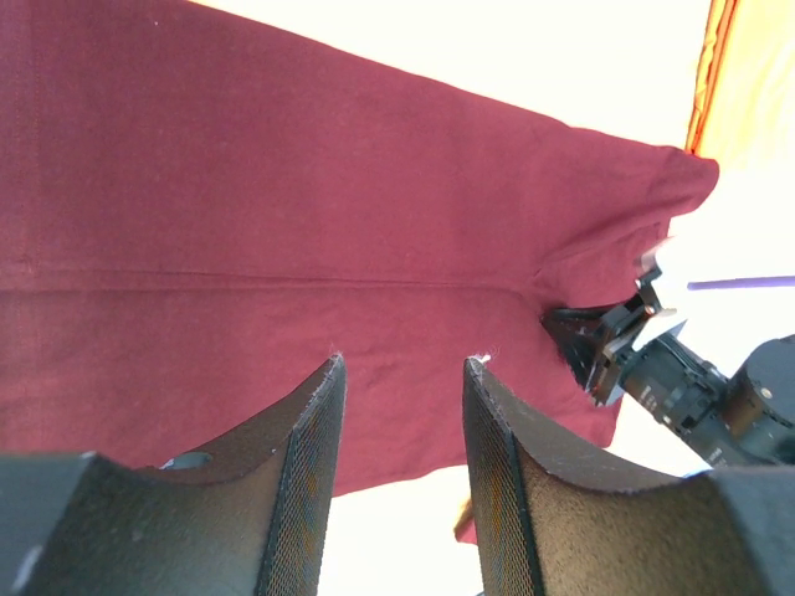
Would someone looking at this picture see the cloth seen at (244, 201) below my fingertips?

No.

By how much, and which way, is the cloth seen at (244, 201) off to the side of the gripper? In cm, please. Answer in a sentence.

The sideways correction needed to align the end effector with the cloth seen at (244, 201) is 9.8 centimeters left.

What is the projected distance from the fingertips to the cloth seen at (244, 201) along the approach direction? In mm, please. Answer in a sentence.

In the pointing direction, the distance still to close between the jaws and the cloth seen at (244, 201) is 155 millimeters.

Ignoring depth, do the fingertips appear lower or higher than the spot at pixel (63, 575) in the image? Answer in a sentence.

In the image, the fingertips appear higher than the spot at pixel (63, 575).

